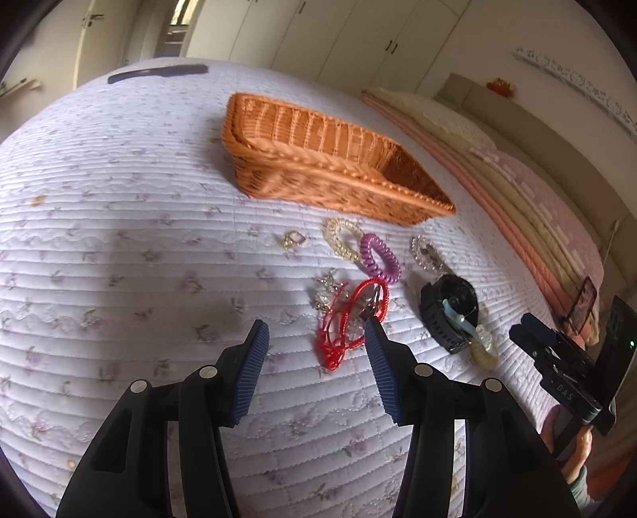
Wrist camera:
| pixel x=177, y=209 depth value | 17.4 cm |
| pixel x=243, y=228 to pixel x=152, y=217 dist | 7.7 cm |
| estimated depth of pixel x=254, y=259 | 17.5 cm |
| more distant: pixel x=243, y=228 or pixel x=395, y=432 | pixel x=243, y=228 |
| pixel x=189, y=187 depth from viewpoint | 19.6 cm |
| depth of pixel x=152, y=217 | 15.8 cm |
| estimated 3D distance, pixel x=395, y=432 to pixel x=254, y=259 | 15.7 cm |
